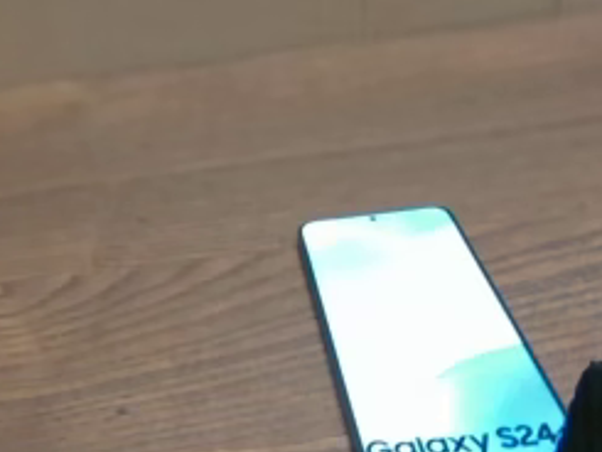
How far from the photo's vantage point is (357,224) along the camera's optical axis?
1.327ft

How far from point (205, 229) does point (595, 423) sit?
0.332m

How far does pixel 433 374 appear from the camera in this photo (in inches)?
12.73

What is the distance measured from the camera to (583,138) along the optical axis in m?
0.482

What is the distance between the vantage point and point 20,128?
1.724 ft

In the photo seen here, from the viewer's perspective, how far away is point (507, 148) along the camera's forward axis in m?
0.478

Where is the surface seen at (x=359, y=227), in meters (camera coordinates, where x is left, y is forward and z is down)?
(-0.026, 0.402, 0.000)

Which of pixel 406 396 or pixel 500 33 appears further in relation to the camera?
pixel 500 33

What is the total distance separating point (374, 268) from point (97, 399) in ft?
0.448

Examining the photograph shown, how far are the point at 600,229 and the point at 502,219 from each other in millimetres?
43

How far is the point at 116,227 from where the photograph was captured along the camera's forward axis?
423 mm

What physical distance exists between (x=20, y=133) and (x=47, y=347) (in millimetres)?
221

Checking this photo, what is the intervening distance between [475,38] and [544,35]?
46 millimetres

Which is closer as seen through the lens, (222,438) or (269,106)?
(222,438)

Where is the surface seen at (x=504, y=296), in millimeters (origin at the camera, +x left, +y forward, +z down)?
(-86, 373, 30)

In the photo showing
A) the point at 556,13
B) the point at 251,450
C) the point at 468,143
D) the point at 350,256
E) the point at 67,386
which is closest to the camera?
the point at 251,450

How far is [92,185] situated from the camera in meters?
0.460

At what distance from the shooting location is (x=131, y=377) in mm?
333

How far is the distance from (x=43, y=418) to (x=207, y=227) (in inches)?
5.62

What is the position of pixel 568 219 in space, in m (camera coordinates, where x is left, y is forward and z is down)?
(-0.126, 0.419, -0.004)

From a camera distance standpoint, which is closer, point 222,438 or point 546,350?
point 222,438

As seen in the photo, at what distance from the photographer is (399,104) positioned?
526 mm

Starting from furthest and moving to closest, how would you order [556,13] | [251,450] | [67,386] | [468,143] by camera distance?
[556,13]
[468,143]
[67,386]
[251,450]
